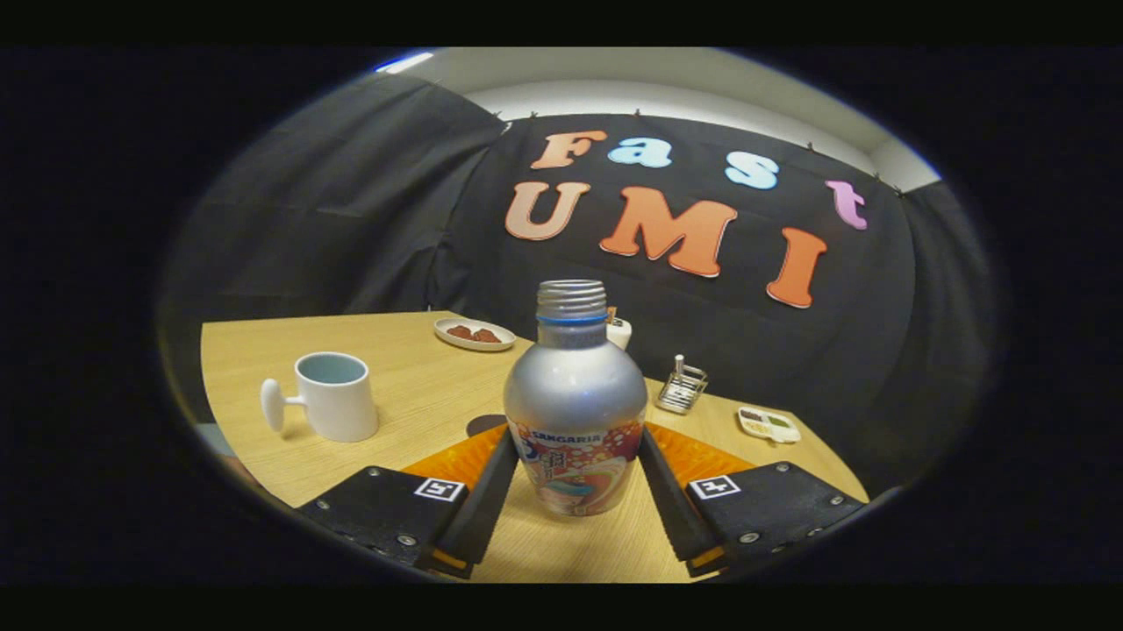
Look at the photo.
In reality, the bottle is 60 millimetres wide.
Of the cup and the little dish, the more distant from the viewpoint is the little dish.
